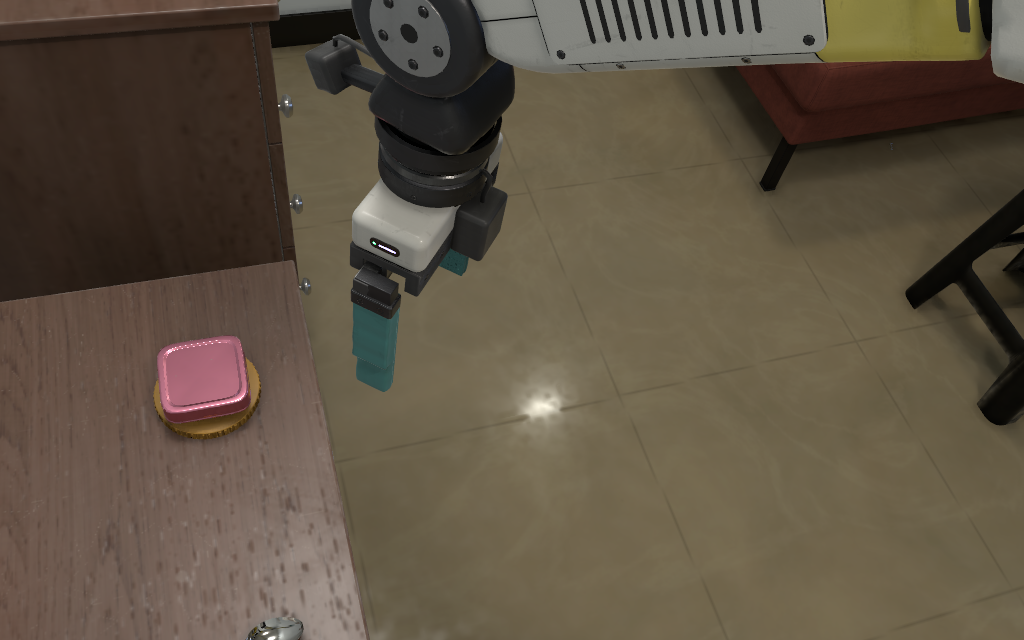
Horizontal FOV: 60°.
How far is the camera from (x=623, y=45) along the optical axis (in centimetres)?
35.7

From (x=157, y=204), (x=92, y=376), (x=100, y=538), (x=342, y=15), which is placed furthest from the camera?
(x=342, y=15)

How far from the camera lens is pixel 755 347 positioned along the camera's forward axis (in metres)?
1.963

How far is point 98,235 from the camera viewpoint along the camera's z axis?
1.166 meters

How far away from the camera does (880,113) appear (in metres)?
2.109

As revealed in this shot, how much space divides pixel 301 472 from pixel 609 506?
99.3 centimetres

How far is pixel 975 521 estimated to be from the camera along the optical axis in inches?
69.94

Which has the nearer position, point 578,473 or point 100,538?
point 100,538

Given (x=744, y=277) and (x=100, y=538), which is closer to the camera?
(x=100, y=538)

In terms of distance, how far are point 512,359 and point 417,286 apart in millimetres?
1355

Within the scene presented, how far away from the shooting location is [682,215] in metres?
2.172

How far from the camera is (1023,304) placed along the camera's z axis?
2.139 meters

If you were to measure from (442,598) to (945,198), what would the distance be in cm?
168.9

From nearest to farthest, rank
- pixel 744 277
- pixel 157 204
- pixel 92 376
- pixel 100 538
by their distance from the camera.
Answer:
pixel 100 538 < pixel 92 376 < pixel 157 204 < pixel 744 277

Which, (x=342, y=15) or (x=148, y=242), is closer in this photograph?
(x=148, y=242)

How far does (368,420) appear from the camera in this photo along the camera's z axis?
174.0cm

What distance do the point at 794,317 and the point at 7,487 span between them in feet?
5.486

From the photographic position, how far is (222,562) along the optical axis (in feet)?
2.460

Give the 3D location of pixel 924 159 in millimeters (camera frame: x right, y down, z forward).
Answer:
(1125, -438, 2408)

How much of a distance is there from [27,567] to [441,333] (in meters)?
1.193

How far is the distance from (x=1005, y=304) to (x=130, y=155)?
1.972 metres

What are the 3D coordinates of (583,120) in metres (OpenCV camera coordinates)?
(0.189, -0.526, 2.329)

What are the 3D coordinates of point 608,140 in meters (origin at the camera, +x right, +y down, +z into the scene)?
(0.251, -0.467, 2.296)
